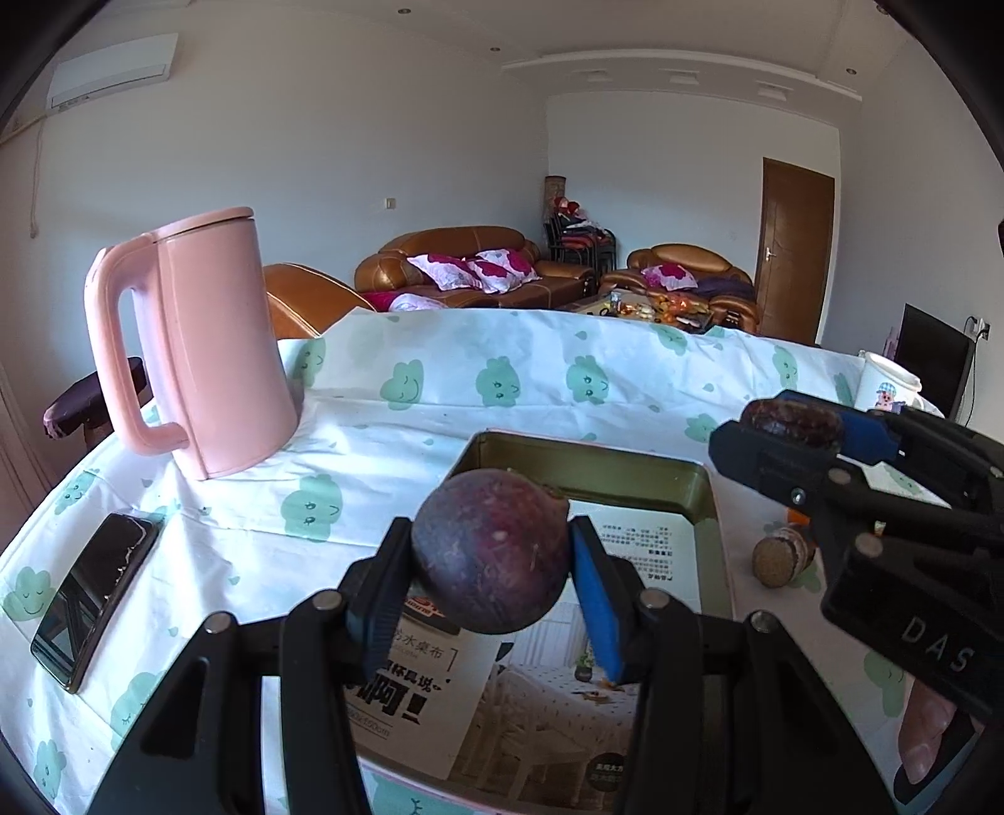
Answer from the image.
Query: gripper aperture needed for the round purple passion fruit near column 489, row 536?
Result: Around 1.7 inches
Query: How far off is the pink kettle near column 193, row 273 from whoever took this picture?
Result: Around 7.9 inches
